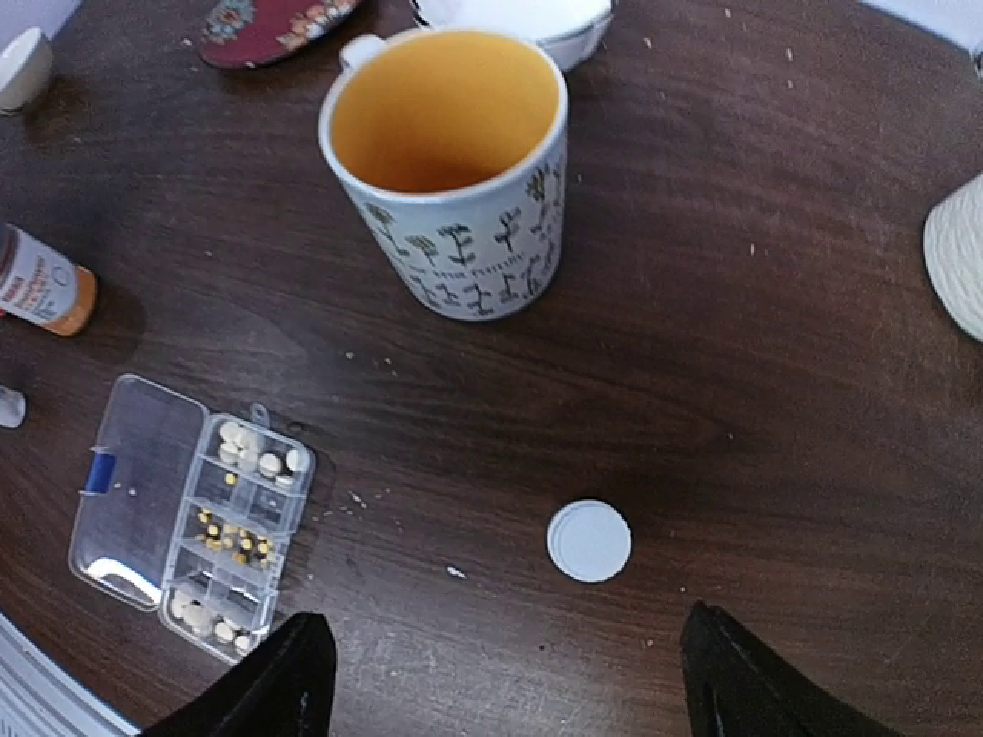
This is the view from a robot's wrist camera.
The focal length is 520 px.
Sliding a ruler held flat across the picture from its bottom edge upward, which of the bottle located at column 46, row 290 or the white cap located at column 589, row 538 does the ruler reach first?
the white cap

From the camera's view, which side of the bottle located at column 46, row 290 faces away from the white cap located at column 589, row 538, left or right, so a sideways reach there won't hit the white cap located at column 589, row 538?
left

Taking rightward in the camera view as positive, is the sideways position of the bottle located at column 46, row 290 minus that of the gripper negative or positive?
negative

Measuring distance in pixels from the image's bottom edge, which of the bottle located at column 46, row 290 or the white cap located at column 589, row 538 is farther?
the bottle

